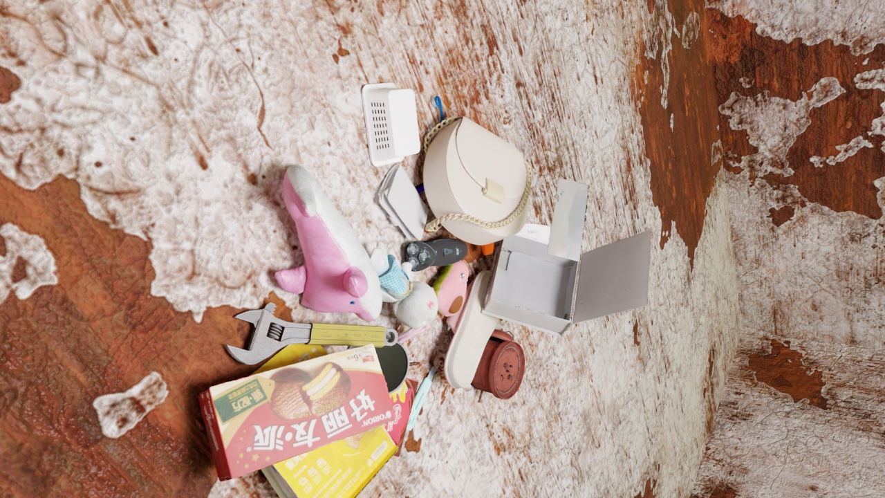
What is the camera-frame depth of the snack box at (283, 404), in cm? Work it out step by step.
Opposite edges: (207, 435), (386, 384)
Actual size across the view ≈ 24.5 cm
Apparent size = √((386 − 207)² + (435 − 384)²) = 186 px
Focal length ≈ 630 px
Distance from the camera = focal length × actual size / apparent size = 630 × 24.5 / 186 = 83.0 cm
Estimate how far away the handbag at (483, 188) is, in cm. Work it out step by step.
Opposite edges: (473, 120), (474, 244)
Actual size across the view ≈ 22.2 cm
Apparent size = √((474 − 473)² + (244 − 120)²) = 124 px
Distance from the camera = focal length × actual size / apparent size = 630 × 22.2 / 124 = 112.8 cm
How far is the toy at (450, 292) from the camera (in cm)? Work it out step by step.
Opposite edges: (458, 261), (446, 317)
Actual size across the view ≈ 10.6 cm
Apparent size = √((458 − 446)² + (317 − 261)²) = 57 px
Distance from the camera = focal length × actual size / apparent size = 630 × 10.6 / 57 = 117.2 cm
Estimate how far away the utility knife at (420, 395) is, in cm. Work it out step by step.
Opposite edges: (433, 367), (406, 430)
Actual size across the view ≈ 12.4 cm
Apparent size = √((433 − 406)² + (430 − 367)²) = 69 px
Distance from the camera = focal length × actual size / apparent size = 630 × 12.4 / 69 = 113.2 cm
